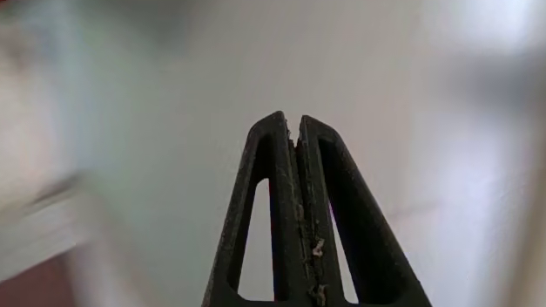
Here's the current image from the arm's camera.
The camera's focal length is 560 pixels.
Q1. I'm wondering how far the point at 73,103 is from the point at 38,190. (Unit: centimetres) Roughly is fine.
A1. 14

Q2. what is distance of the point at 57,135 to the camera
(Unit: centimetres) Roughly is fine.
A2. 72

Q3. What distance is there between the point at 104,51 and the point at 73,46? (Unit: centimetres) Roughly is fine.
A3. 7

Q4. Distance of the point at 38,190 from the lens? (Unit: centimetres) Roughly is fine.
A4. 73

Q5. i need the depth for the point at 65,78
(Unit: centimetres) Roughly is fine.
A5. 66

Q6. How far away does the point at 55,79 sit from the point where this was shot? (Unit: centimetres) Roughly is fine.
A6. 68

